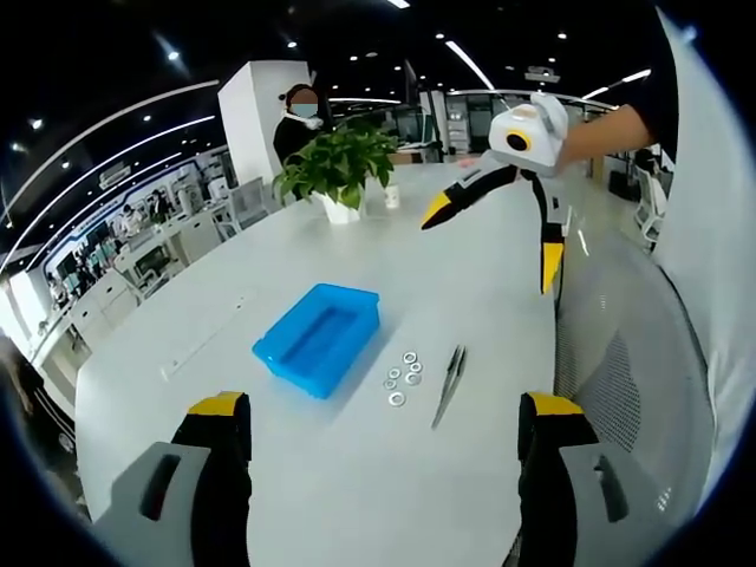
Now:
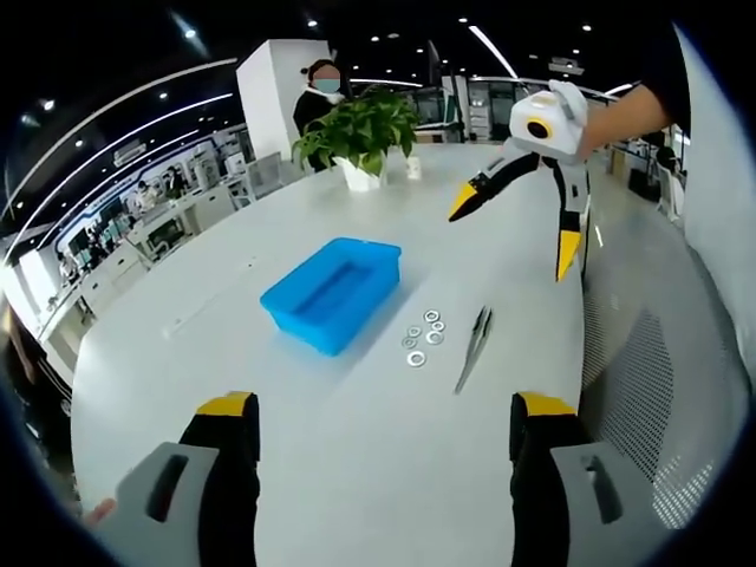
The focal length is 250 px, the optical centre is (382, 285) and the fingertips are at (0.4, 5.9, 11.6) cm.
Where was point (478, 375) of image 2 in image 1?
[452, 412]
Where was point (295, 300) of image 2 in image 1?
[285, 347]
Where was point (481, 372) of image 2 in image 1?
[455, 409]
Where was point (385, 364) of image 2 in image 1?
[369, 405]
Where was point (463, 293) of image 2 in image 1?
[441, 329]
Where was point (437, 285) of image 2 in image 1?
[415, 324]
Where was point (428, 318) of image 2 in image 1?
[406, 360]
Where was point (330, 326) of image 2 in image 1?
[318, 373]
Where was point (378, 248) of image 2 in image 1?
[358, 294]
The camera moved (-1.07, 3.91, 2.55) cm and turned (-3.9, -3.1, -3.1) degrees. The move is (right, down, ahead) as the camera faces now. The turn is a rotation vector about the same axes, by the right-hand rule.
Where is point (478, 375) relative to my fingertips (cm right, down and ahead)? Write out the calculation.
Same point in image 1: (452, 412)
Lens distortion: too large to triangulate
Estimated depth ~ 22.2 cm
Right of the camera ~ 9.5 cm
Down from the camera ~ 8.9 cm
Offset = (right, down, depth) - fingertips = (9.5, 8.9, 22.2) - (0.4, 5.9, 11.6) = (9.1, 3.0, 10.6) cm
Between the fingers? no
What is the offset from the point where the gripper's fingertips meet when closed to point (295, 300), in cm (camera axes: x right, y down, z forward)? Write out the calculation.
Same point in image 1: (285, 347)
Lens distortion: too large to triangulate
Estimated depth ~ 34.0 cm
Right of the camera ~ -12.3 cm
Down from the camera ~ 2.2 cm
Offset = (right, down, depth) - fingertips = (-12.3, 2.2, 34.0) - (0.4, 5.9, 11.6) = (-12.7, -3.7, 22.4) cm
Between the fingers? no
